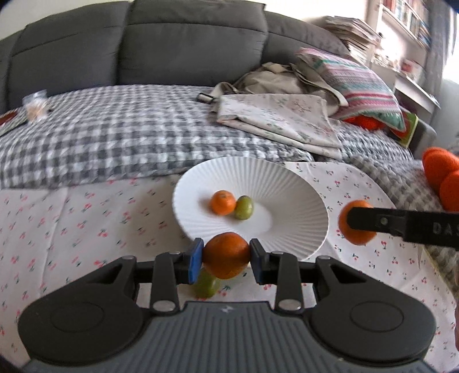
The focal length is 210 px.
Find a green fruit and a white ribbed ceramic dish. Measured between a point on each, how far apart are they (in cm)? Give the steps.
Green fruit: at (244, 205), depth ≈ 29.4 cm
White ribbed ceramic dish: at (289, 220), depth ≈ 29.9 cm
Offset in the image plane ≈ 7.0 cm
Depth offset = 29.9 - 29.4 = 0.5 cm
Straight-line distance = √(offset in the image plane² + depth offset²) = √(7.0² + 0.5²) = 7.0 cm
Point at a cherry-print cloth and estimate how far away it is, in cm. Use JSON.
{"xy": [56, 236], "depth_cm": 23.1}
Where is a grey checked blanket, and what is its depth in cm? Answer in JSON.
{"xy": [102, 134], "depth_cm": 33.5}
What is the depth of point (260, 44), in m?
0.733
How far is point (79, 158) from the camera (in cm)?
30.7
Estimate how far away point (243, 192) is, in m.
0.339
